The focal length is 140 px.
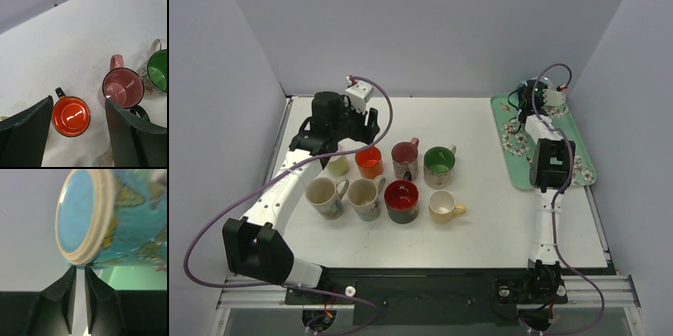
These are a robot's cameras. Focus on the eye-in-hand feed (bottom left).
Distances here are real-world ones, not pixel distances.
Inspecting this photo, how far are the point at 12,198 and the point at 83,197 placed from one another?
83 mm

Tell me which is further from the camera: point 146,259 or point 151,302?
point 146,259

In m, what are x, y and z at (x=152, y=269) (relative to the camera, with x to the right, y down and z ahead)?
(0.085, 0.022, 0.168)

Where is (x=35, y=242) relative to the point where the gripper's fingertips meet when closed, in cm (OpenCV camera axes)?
(-5.7, -3.1, 2.1)

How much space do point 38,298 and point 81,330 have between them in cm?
32.2

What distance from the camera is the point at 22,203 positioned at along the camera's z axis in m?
0.142

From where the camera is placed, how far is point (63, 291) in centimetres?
7.9

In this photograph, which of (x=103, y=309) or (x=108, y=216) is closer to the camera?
(x=103, y=309)

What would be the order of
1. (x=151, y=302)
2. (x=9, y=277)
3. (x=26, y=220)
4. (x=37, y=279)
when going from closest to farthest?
(x=151, y=302) < (x=26, y=220) < (x=9, y=277) < (x=37, y=279)

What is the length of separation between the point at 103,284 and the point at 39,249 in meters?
0.113

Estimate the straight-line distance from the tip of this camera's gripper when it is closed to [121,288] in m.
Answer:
0.093

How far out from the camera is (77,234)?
106mm

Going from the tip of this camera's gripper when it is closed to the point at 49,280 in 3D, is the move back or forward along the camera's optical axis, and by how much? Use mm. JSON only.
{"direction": "forward", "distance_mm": 63}

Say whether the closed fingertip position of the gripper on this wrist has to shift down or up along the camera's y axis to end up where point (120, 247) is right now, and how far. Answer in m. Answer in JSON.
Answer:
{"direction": "up", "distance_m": 0.022}

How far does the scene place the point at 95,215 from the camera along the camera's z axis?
0.084 m

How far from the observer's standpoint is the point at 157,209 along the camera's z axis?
0.329ft

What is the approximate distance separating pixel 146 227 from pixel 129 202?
24 millimetres

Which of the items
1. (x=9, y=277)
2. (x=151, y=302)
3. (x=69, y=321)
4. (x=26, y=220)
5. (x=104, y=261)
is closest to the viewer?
(x=151, y=302)

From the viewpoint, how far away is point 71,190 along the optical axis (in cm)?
11.6

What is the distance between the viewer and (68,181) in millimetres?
119

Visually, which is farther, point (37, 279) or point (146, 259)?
point (37, 279)

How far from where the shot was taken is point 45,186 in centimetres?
14.4

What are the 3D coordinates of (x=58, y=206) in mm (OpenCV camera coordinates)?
(-25, -46, 136)

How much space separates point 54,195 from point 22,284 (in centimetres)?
12.9

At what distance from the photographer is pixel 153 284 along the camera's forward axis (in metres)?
0.166

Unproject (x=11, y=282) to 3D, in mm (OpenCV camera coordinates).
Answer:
(-97, 40, 183)
